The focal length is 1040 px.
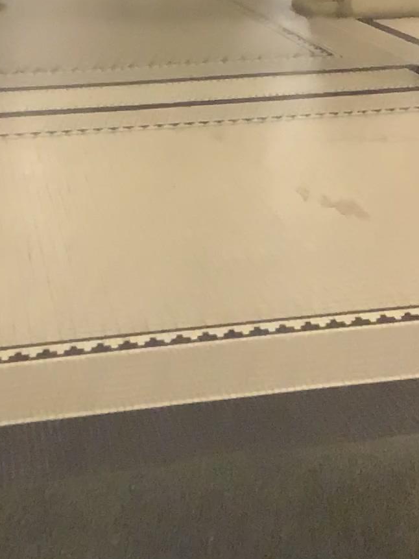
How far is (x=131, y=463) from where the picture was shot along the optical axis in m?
2.55

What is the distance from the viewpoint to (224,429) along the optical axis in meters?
2.69

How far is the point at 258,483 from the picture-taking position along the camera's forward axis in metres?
2.48

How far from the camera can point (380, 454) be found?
2591 mm

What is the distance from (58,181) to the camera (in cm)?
446

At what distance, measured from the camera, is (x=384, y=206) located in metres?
4.14

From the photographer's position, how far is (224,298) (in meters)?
3.39

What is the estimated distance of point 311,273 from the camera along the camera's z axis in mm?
3567

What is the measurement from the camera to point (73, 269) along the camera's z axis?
141 inches
